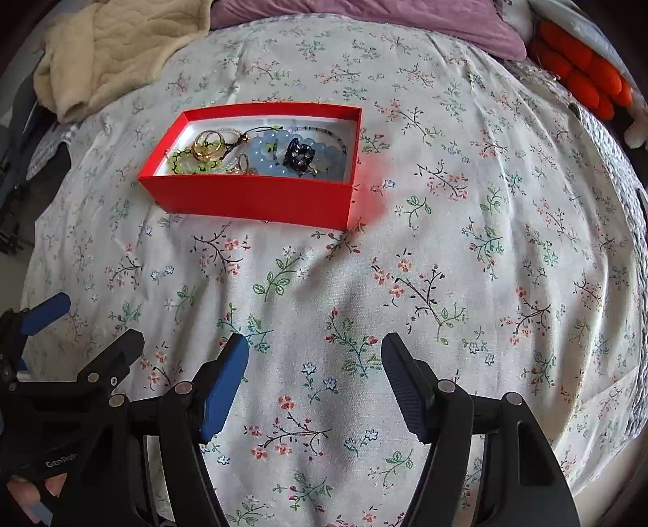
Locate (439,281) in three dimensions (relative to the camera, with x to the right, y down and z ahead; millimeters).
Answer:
(93, 6, 172)

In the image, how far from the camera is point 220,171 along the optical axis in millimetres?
182

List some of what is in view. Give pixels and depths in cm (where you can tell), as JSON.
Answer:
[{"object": "box", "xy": [259, 199], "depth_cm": 17.3}, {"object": "beige blanket", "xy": [113, 44]}, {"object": "purple pillow", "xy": [364, 16]}]

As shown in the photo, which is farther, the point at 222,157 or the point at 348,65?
the point at 348,65

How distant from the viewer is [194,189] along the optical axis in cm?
17.0

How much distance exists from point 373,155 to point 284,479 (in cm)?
28.5

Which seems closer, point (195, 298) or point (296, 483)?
point (296, 483)

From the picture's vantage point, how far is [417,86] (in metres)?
0.244

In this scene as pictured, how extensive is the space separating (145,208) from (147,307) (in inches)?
4.18

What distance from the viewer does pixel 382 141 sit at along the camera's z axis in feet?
0.727

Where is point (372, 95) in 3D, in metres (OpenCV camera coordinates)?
(0.068, -0.219, 0.242)

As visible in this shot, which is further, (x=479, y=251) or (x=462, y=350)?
(x=479, y=251)

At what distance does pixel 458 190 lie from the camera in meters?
0.197

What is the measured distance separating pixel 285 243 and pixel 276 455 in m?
0.161

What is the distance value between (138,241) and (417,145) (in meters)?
0.298

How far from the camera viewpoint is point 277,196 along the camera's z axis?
16.7cm

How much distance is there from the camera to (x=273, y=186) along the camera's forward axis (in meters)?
0.157

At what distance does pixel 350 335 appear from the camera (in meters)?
0.168
